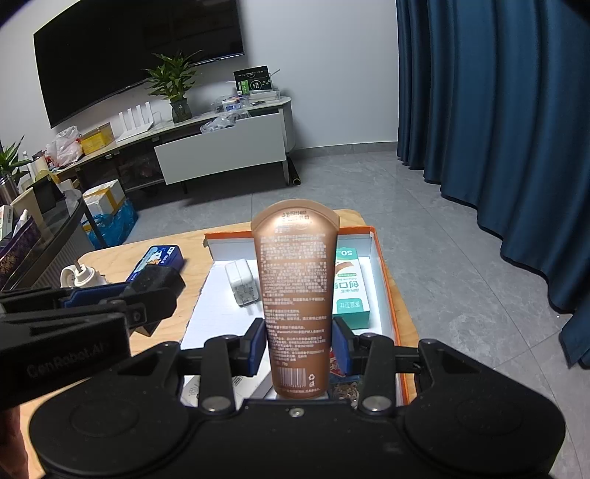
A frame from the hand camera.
* **breadth of the white charger at <242, 283> (inches):** 1
* **longest extent of the white charger at <242, 283> (inches):** 2
* **estimated depth of the teal bandage box at <351, 303> (inches):** 10
* **depth at the white charger at <242, 283> (inches):** 12
